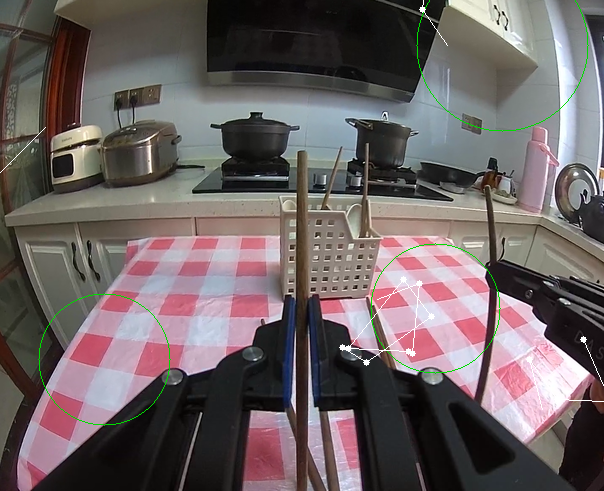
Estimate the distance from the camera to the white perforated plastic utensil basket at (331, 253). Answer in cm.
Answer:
36.8 cm
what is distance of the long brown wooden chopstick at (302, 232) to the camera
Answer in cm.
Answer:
13.1 cm
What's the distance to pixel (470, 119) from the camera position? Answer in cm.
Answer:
115.7 cm
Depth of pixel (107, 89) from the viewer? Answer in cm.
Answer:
81.8 cm
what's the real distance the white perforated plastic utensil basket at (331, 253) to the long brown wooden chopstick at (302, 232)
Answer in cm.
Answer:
24.2 cm
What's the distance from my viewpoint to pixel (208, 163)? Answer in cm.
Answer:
105.6 cm
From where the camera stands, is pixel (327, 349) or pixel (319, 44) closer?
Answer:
pixel (327, 349)
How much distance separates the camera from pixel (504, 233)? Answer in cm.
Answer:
78.9 cm
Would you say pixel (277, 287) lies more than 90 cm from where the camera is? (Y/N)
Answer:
N
